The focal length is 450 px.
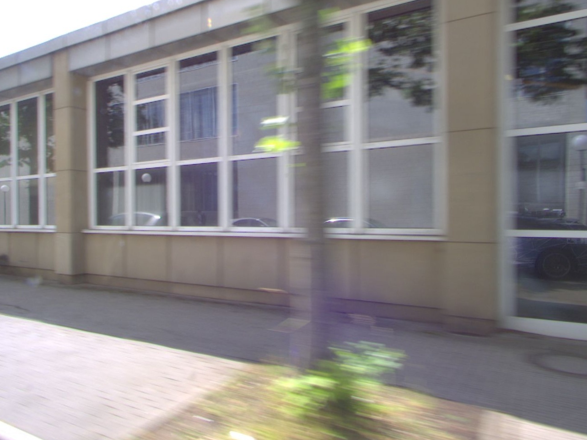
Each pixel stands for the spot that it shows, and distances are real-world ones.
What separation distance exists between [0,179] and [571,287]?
1316cm

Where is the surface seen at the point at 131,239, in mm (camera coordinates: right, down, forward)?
(-3130, 374, 8452)

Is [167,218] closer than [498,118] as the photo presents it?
No

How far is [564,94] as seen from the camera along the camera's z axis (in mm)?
7311

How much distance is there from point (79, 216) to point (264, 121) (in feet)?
13.9

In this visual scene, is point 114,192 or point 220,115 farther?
point 114,192

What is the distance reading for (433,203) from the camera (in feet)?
20.3

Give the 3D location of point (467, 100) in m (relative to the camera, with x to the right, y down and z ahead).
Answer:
(1.99, -1.32, 5.30)

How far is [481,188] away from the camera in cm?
524

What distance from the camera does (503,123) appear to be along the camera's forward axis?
5.46 meters

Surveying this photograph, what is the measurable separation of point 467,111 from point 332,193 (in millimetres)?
3101

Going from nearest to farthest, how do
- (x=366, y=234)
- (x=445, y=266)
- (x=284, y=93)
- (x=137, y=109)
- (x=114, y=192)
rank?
1. (x=284, y=93)
2. (x=445, y=266)
3. (x=366, y=234)
4. (x=137, y=109)
5. (x=114, y=192)

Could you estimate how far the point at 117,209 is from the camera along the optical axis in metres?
9.57

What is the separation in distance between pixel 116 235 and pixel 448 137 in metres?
6.36

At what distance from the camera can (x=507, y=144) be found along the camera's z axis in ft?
18.3

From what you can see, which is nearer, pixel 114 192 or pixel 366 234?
pixel 366 234

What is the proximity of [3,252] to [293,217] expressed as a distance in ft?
26.6

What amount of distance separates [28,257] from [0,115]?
4.24 metres

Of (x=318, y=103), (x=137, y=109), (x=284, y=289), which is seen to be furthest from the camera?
(x=137, y=109)

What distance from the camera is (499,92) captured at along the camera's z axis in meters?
5.17

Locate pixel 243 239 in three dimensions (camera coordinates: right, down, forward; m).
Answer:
(-0.81, 0.30, 7.20)

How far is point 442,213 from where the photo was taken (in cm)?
594

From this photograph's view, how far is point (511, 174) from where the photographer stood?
5.54 metres
